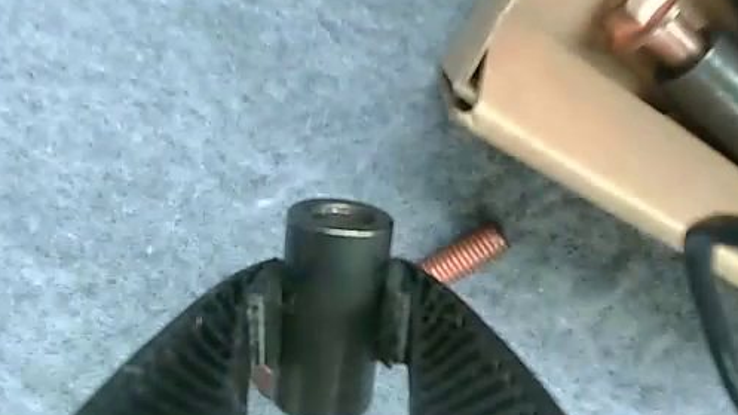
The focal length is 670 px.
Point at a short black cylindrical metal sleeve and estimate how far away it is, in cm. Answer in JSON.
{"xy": [339, 240], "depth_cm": 10.9}
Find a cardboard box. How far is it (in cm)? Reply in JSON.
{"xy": [536, 84], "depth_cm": 13.0}
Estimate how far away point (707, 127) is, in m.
0.152
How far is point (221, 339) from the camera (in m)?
0.101
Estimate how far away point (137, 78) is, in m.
0.169
